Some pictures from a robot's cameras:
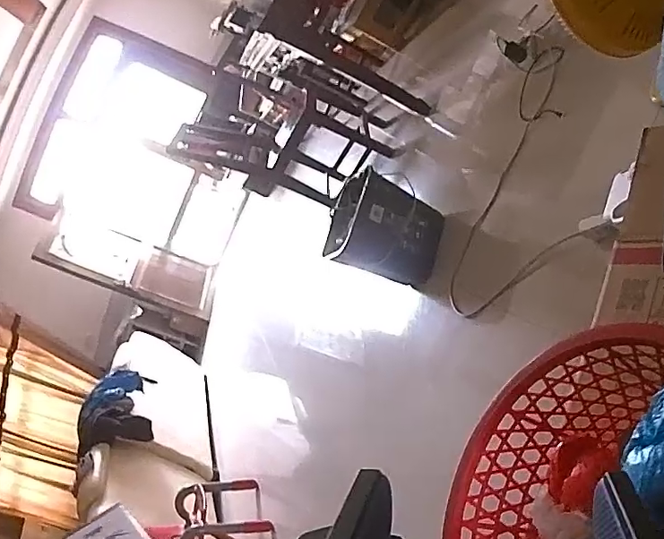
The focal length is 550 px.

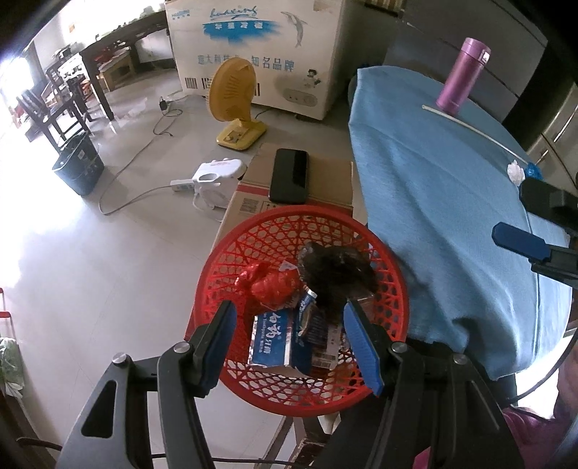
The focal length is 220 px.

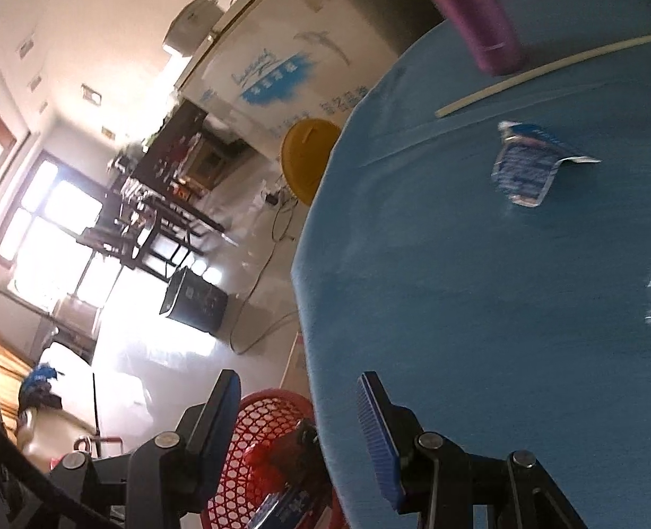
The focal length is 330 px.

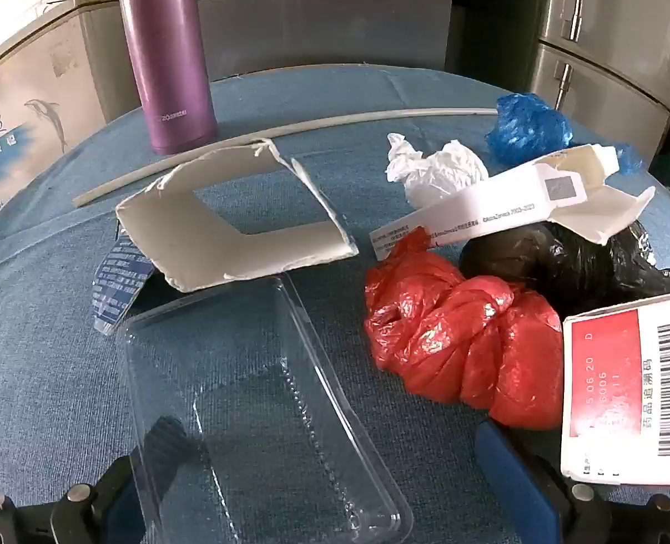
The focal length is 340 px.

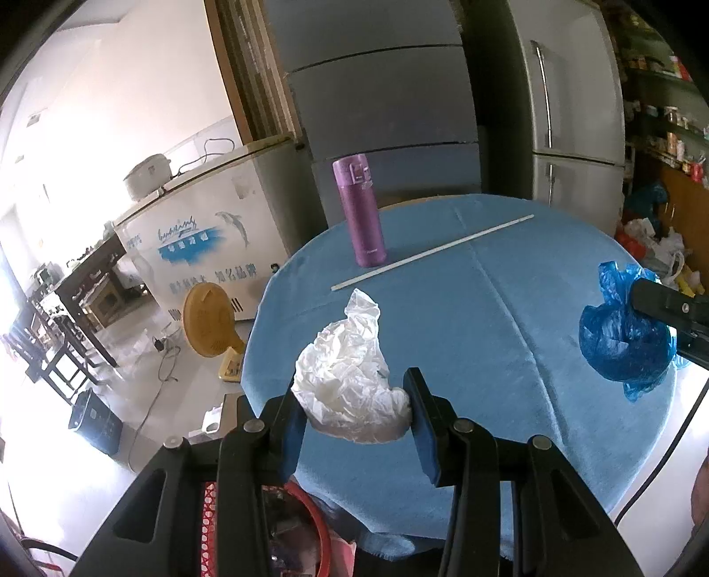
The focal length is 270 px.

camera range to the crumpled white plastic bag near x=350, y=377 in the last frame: 0.3 feet
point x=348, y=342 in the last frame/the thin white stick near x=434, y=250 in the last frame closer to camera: Point x=348, y=342 in the last frame
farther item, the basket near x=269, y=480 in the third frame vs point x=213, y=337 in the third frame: Point x=213, y=337 in the third frame
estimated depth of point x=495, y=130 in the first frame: 5.3 feet
